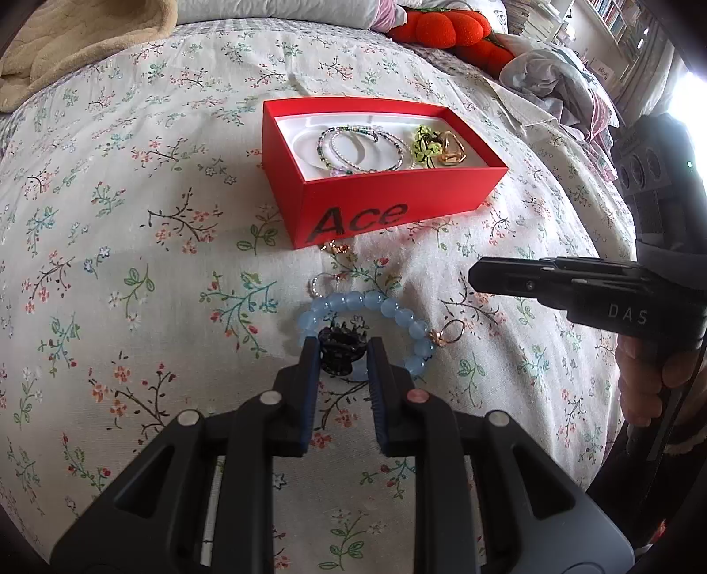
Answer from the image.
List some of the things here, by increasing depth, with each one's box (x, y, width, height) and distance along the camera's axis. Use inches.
red box: [262, 97, 246, 152]; 5.6 in
blue bead bracelet: [297, 291, 145, 90]; 6.0 in
green flower hair clip: [412, 125, 31, 43]; 7.2 in
colorful beaded bracelet: [317, 126, 88, 49]; 7.3 in
gold ring: [438, 131, 29, 35]; 7.4 in

